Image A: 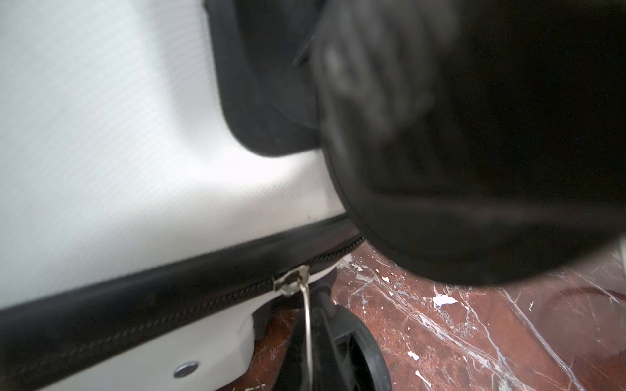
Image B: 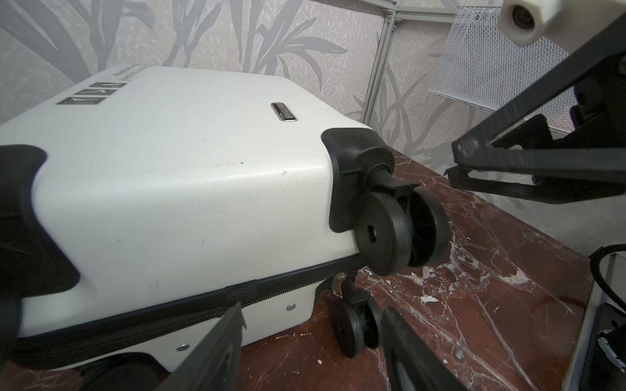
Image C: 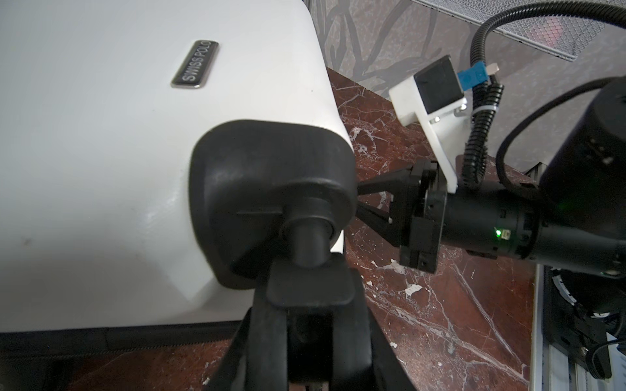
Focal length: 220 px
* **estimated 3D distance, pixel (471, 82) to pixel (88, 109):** 223 millimetres
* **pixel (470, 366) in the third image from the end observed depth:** 186 millimetres
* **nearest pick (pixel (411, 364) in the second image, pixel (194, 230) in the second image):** Pixel (411, 364) in the second image
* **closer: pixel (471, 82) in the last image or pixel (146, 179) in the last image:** Pixel (146, 179) in the last image
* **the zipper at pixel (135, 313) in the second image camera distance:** 144 millimetres
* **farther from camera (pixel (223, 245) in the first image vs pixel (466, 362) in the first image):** Pixel (466, 362) in the first image
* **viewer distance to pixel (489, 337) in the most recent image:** 282 millimetres
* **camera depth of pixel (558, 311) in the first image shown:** 243 millimetres
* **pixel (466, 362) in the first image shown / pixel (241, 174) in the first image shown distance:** 242 millimetres
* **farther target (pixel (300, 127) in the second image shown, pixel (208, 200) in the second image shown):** Pixel (300, 127) in the second image shown
